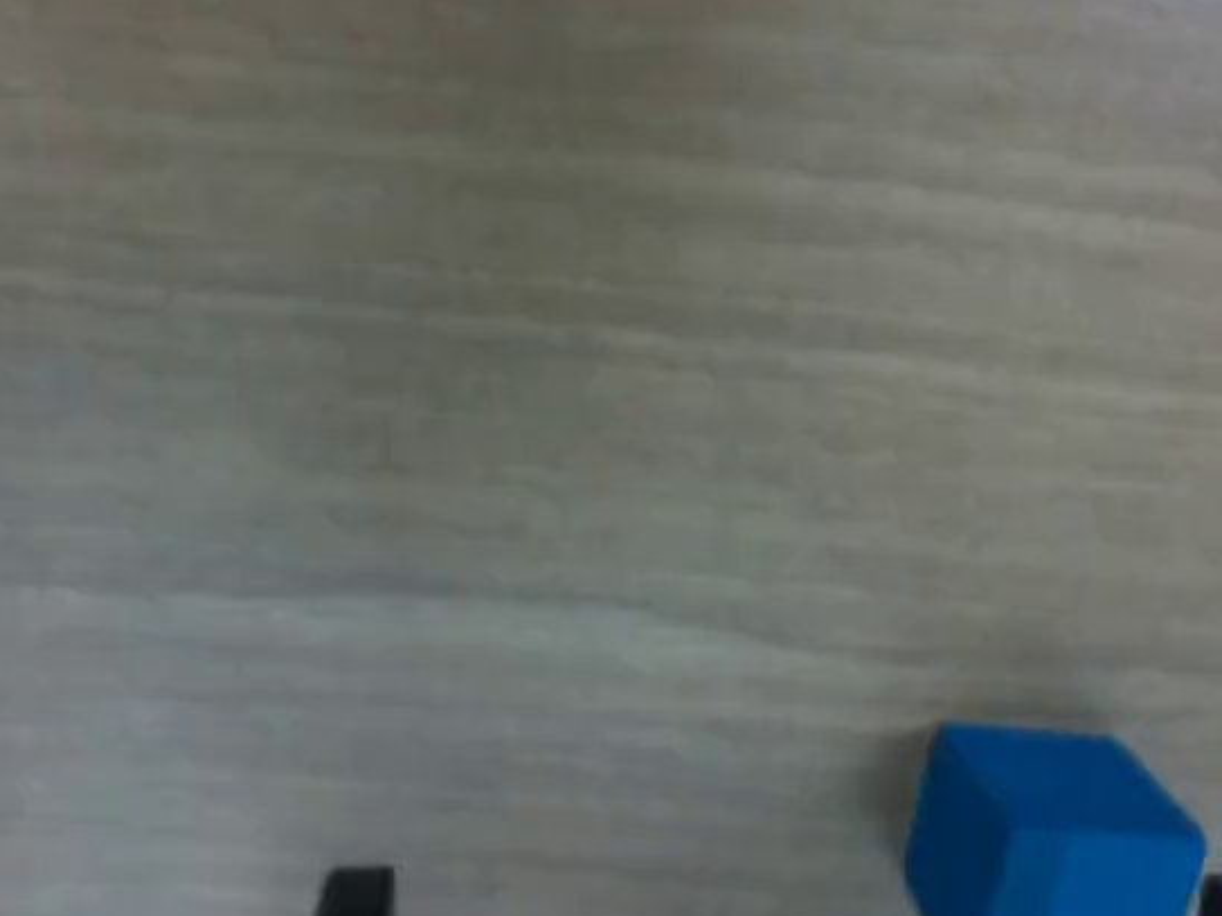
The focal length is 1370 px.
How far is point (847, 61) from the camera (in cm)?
16.1
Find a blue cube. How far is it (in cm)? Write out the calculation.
Position in the image: (1054, 854)
Edges: (909, 840), (1201, 865)
Size in pixels = sqrt((1201 - 909)^2 + (865 - 840)^2) = 293 px
Actual size: about 3.7 cm
Depth = focal length * actual size / size in pixels = 1370 * 3.7 / 293 = 17.3 cm
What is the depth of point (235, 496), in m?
0.18
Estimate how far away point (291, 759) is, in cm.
18.8
